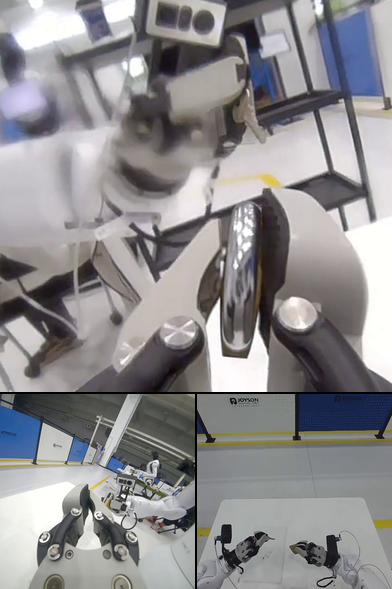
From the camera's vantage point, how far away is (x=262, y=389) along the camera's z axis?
0.402m

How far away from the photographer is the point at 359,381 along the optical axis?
0.070 m

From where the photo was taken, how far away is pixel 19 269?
1.331 meters

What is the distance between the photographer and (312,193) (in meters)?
1.471

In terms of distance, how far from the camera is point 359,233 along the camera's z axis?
64.1 centimetres

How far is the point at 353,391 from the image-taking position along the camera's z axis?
68mm

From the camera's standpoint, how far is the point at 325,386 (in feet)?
0.236

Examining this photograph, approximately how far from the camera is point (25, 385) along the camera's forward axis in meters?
1.700

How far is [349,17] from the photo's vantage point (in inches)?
158.15
